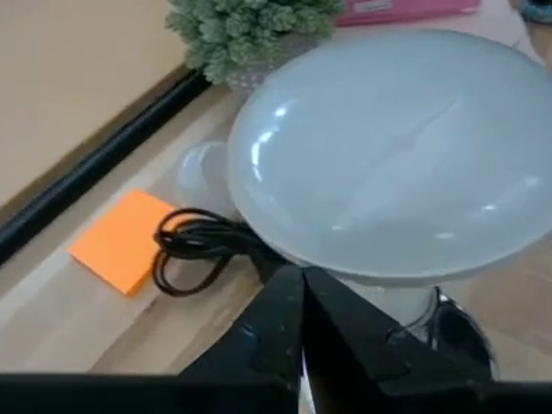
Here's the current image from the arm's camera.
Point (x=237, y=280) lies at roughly 30 centimetres from the camera.
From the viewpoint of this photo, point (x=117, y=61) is 56 centimetres away.
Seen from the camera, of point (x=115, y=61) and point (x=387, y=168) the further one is point (x=115, y=61).
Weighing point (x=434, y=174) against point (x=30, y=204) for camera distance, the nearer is point (x=434, y=174).
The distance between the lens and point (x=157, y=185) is 38 centimetres.
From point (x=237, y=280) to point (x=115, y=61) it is 39 centimetres.
